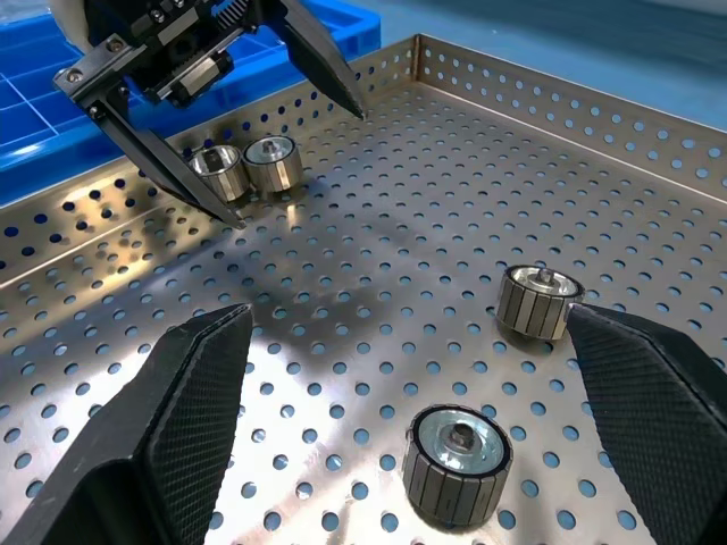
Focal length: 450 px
Which sits further from the lens, the spot at column 322, row 162 or the spot at column 244, row 19? Answer in a sentence.
Answer:
Of the spot at column 244, row 19 and the spot at column 322, row 162, the one with the larger depth is the spot at column 322, row 162.
How far off is the spot at column 717, row 283 from whoever took this picture? Answer in a sentence.
Answer:
The camera is separated from the spot at column 717, row 283 by 23 centimetres.
Camera distance of the spot at column 25, row 202? Answer in a sentence.
Answer:
From where the picture was taken, the spot at column 25, row 202 is about 24 centimetres away.
Which is further into the scene, the spot at column 680, row 430 or the spot at column 490, row 111? Answer in a sentence.
Answer:
When the spot at column 680, row 430 and the spot at column 490, row 111 are compared by camera distance, the farther is the spot at column 490, row 111.
the depth at the spot at column 379, row 404? Answer in a sentence.
Answer:
Measured from the camera, the spot at column 379, row 404 is 19 centimetres away.
Estimate the distance that separates the spot at column 322, row 162 and the spot at column 379, row 404. Answer in a sentence.
Answer:
A straight line from the spot at column 322, row 162 to the spot at column 379, row 404 would be 19 centimetres long.
Determine the distance from the spot at column 244, row 19 to the spot at column 490, row 111. Answer in a sentence.
Answer:
The Euclidean distance from the spot at column 244, row 19 to the spot at column 490, row 111 measures 22 centimetres.
